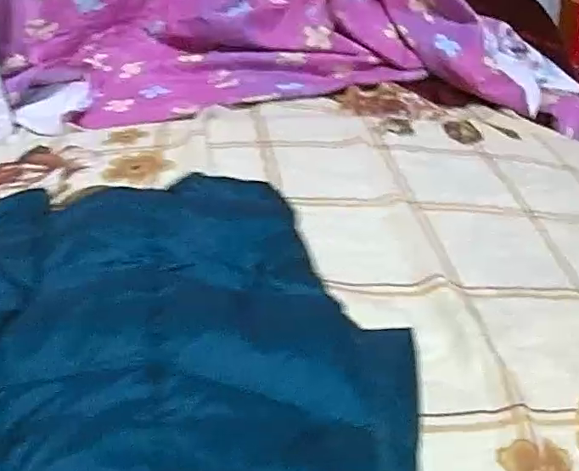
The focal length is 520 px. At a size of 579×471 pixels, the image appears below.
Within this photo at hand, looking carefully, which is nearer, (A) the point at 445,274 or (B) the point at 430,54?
(A) the point at 445,274

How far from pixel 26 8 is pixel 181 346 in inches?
28.05

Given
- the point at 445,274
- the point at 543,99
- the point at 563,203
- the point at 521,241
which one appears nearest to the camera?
the point at 445,274

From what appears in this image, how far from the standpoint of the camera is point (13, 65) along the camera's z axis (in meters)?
0.652

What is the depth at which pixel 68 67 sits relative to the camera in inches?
27.02

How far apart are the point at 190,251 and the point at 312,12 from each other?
611 millimetres

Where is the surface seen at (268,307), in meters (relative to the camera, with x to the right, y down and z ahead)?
(-0.008, 0.028, 0.203)

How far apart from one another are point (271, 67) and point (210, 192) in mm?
501

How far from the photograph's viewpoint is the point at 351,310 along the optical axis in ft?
0.990

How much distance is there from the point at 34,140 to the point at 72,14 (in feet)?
1.041

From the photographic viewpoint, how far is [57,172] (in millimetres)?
430

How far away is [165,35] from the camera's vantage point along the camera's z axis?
2.454 ft

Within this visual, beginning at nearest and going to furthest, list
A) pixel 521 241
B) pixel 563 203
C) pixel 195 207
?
pixel 195 207 < pixel 521 241 < pixel 563 203

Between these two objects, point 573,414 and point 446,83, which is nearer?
point 573,414

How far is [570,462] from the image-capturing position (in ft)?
0.746

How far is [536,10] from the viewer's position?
848 millimetres

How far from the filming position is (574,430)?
0.801 feet

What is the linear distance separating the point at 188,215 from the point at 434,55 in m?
0.579

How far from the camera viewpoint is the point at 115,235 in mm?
226

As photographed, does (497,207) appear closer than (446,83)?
Yes

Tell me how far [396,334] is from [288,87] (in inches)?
20.60

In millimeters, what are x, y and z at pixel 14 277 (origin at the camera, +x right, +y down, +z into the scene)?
(-125, 15, 216)

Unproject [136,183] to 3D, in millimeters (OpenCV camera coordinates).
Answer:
(-121, -45, 411)
